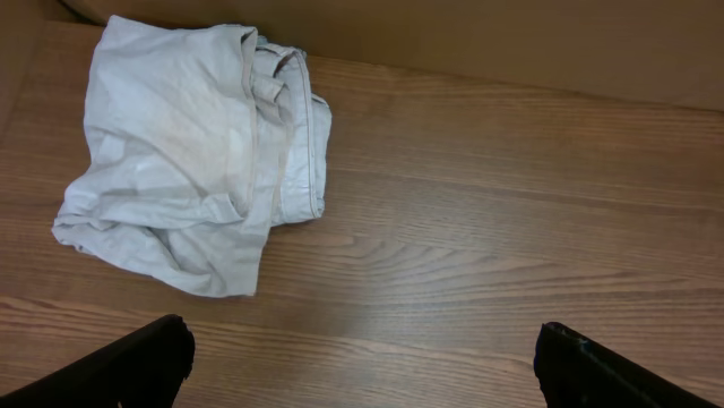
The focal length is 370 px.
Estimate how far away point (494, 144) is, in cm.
51.6
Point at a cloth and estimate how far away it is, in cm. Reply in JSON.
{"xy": [207, 120], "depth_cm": 40.1}
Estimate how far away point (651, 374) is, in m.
0.066
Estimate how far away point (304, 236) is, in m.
0.472
